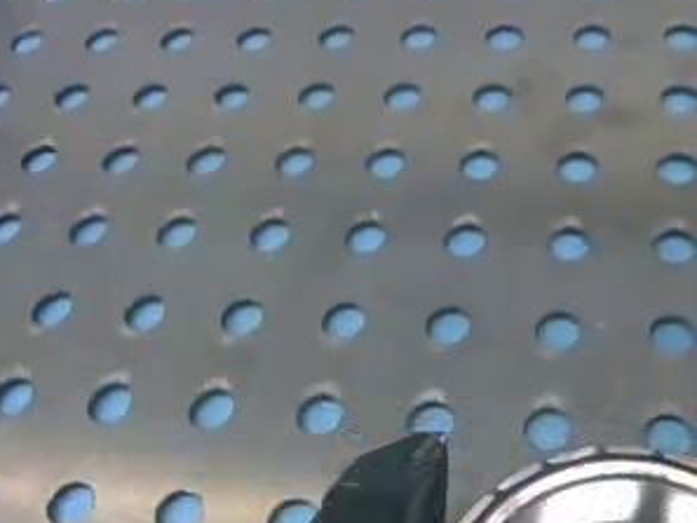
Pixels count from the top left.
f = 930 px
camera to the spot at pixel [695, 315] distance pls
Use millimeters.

136 millimeters

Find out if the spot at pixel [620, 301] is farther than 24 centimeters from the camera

no

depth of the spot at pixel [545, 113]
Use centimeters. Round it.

17 centimeters

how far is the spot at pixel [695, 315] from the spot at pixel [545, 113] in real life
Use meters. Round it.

0.05 meters

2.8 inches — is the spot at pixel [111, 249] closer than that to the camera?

no

